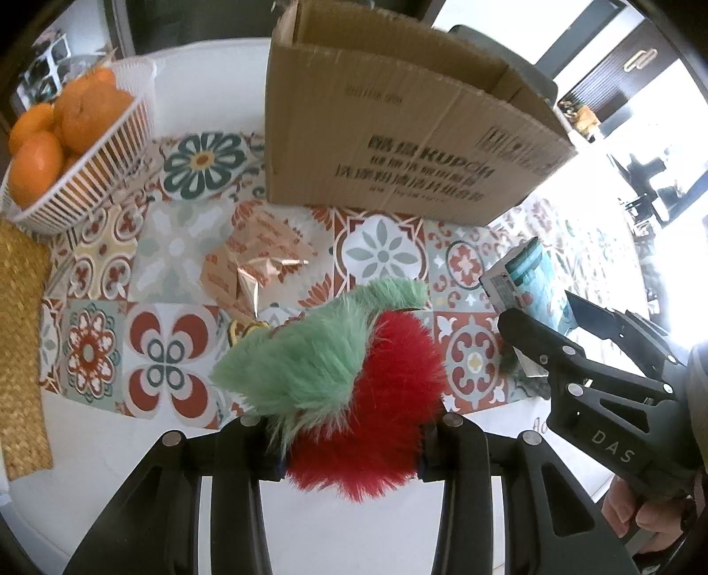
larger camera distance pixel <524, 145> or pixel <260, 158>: pixel <260, 158>
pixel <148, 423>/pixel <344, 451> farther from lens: pixel <148, 423>
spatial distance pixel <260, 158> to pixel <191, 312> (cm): 16.3
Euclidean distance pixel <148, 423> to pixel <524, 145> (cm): 36.0
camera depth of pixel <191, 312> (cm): 19.2
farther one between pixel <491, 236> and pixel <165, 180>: pixel <491, 236>
